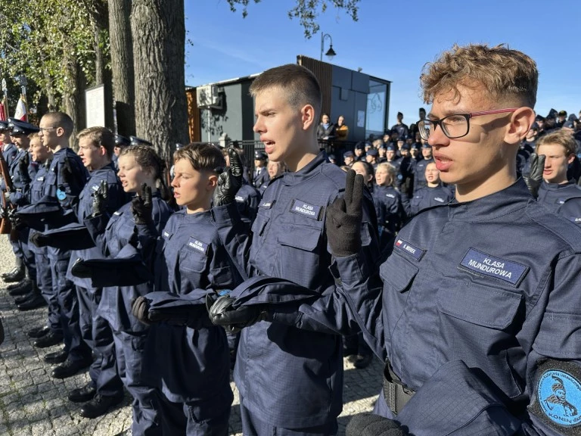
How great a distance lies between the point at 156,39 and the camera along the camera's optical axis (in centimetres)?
579

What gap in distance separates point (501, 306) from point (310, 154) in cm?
138

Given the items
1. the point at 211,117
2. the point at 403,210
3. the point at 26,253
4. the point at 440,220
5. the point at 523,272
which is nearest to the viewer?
the point at 523,272

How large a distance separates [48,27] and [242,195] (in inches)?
407

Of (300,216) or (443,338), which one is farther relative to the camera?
(300,216)

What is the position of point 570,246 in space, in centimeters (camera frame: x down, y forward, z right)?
(8, 105, 77)

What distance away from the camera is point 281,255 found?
2045mm

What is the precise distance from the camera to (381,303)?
5.33 ft

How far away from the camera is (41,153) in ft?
18.3

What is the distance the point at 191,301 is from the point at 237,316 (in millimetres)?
525

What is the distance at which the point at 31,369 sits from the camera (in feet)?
12.9

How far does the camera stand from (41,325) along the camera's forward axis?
16.3 feet

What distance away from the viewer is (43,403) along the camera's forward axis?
11.1ft

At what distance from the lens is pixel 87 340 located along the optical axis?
3.66 m

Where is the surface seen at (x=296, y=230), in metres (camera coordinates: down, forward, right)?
(0.07, 2.02, 0.03)

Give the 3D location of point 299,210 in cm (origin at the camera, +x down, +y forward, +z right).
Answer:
(-4, 206, 5)

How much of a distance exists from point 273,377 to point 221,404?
2.80 feet

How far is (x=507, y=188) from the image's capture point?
1.27 m

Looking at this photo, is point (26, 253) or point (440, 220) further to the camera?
point (26, 253)

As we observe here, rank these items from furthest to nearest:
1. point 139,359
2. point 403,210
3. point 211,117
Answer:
point 211,117, point 403,210, point 139,359

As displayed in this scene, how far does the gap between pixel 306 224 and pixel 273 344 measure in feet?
2.14

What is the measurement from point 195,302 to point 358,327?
89 cm
